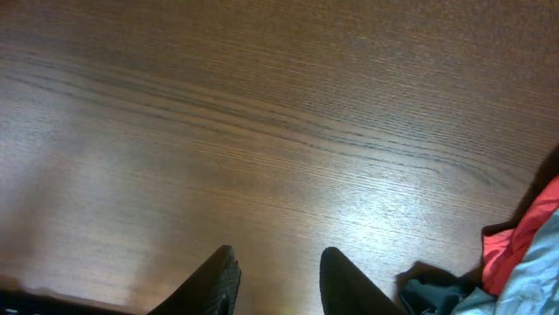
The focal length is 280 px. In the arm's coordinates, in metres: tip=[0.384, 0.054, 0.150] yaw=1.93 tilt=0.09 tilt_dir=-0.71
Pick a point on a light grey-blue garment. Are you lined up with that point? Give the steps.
Light grey-blue garment: pixel (528, 297)
Going straight down, the gripper lands at: (292, 112)
Error right in the image ≈ 0.226 m
Error up in the image ≈ -0.163 m
Image right, in the arm's axes = (cos(yaw), sin(yaw)) = (cos(1.93), sin(1.93)) = (-0.352, 0.936)
Image up, in the arm's axes = (-sin(yaw), cos(yaw)) = (-0.936, -0.352)
Move = error right × image right + error up × image up = 0.226 × (-0.352, 0.936) + (-0.163) × (-0.936, -0.352) = (0.073, 0.269) m
New position = tip + move = (0.384, 0.054) + (0.073, 0.269) = (0.457, 0.323) m
Length of the move = √(0.073² + 0.269²) = 0.279 m
Lined up (within 0.02 m)? 0.279 ≥ 0.02, so no
